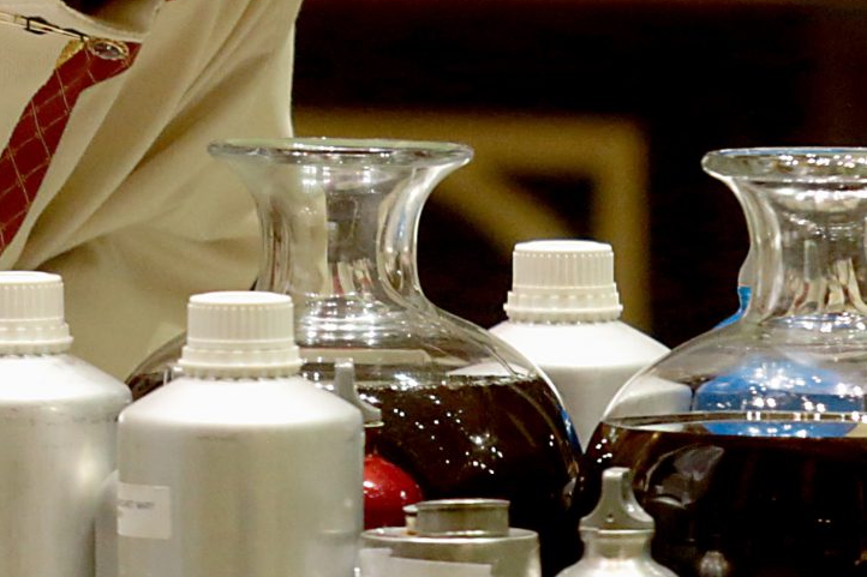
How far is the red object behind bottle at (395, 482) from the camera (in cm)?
467.2
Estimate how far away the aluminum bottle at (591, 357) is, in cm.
488.2
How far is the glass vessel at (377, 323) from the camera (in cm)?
471.1
